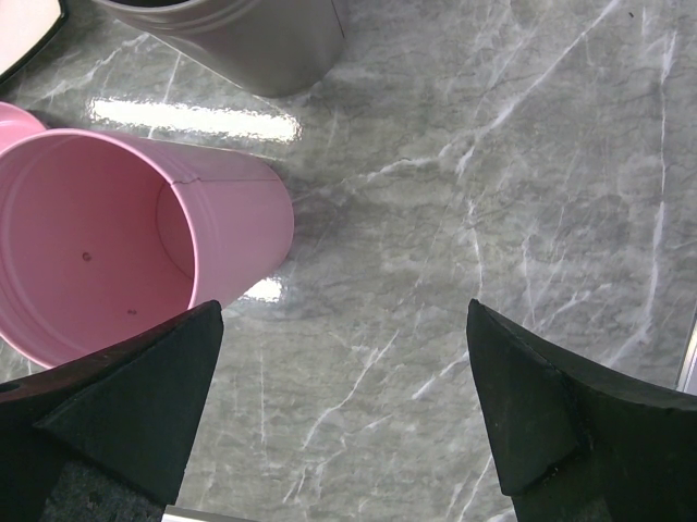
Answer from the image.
lens-to-pink container at (98, 245) distance - 26 cm.
viewer distance to point (335, 179) - 31 cm.
estimated depth of point (211, 186) - 19 cm.
depth at point (466, 69) - 29 cm.
the pink container at (98, 245) to point (664, 357) dist - 40 cm.
